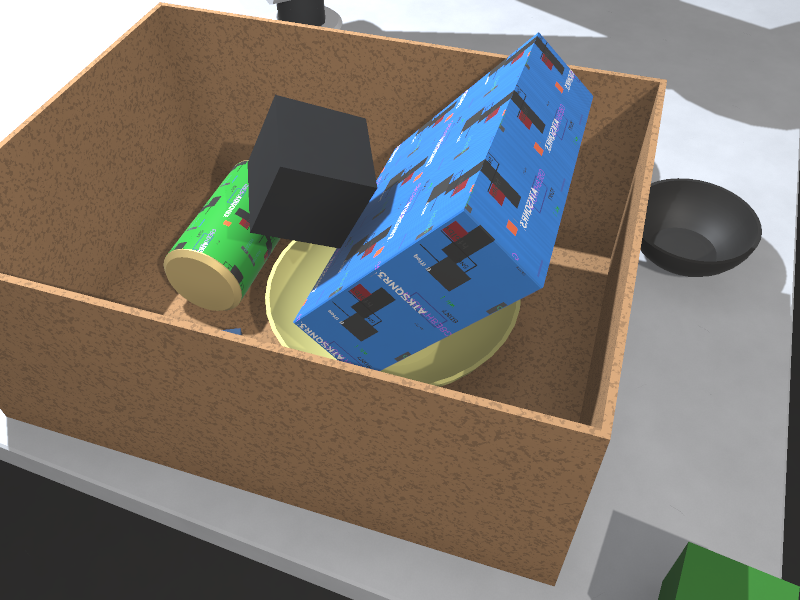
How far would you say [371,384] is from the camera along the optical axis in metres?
0.348

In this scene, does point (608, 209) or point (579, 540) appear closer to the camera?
point (579, 540)

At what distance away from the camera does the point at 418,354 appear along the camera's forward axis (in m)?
0.557

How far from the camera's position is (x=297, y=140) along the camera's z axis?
0.441 m

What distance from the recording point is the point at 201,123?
0.672m

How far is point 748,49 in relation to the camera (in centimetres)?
85.8

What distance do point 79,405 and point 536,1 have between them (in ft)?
2.479

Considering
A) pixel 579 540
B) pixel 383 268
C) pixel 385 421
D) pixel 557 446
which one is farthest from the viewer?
pixel 579 540

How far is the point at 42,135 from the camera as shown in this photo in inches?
19.64

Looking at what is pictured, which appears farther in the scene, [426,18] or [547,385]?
[426,18]

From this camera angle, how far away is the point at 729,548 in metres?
0.460

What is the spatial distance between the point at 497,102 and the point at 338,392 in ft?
0.674

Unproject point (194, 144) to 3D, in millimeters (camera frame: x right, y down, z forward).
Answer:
(-192, -145, 686)

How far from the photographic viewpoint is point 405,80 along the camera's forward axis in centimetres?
57.0

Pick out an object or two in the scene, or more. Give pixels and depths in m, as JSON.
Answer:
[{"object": "can", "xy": [219, 248], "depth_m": 0.553}, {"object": "cube", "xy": [309, 173], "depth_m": 0.430}]

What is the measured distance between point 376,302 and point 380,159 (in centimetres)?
25.3

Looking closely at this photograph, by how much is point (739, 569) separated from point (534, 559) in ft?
0.359

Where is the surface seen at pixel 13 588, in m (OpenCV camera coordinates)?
(-0.722, 0.539, 1.371)
